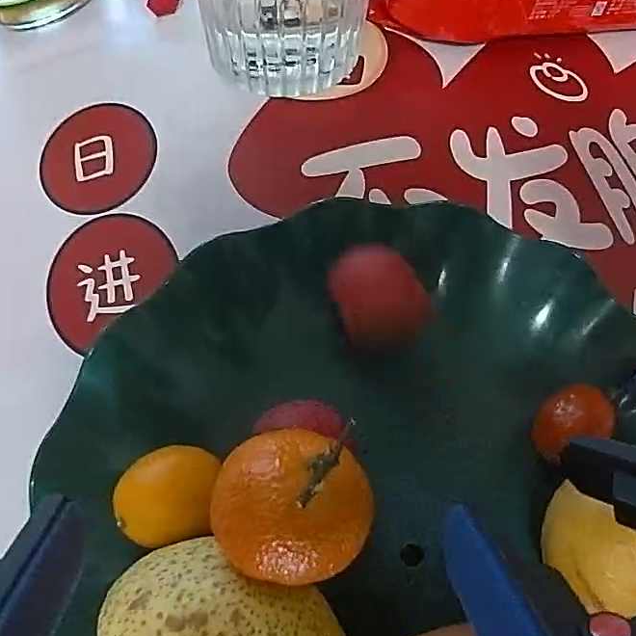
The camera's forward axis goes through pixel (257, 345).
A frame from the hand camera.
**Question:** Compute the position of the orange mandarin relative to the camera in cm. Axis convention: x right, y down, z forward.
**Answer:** (0.7, 3.4, 13.0)

